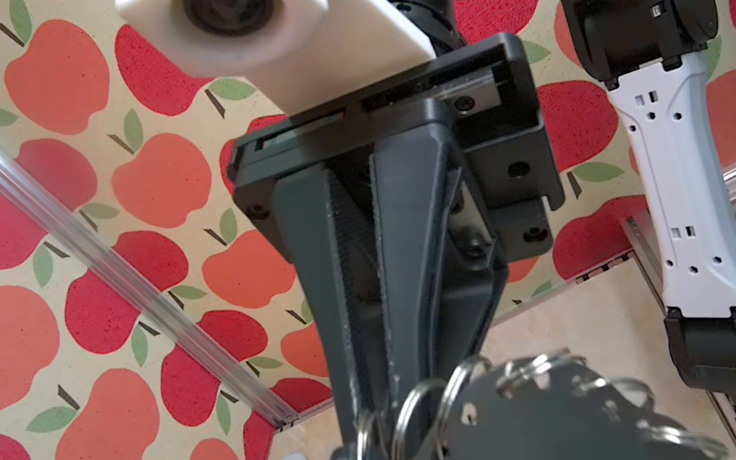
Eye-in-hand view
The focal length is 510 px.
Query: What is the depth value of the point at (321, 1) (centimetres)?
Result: The point at (321, 1) sits about 10.2 cm away.
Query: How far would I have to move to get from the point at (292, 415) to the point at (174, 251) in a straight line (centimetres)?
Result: It comes to 40.8 cm.
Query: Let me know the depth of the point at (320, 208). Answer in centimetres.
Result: Around 14.5 cm.
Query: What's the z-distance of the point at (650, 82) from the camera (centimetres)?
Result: Looks like 40.5 cm.
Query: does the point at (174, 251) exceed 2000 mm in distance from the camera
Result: no
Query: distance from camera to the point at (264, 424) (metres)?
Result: 1.051 m.
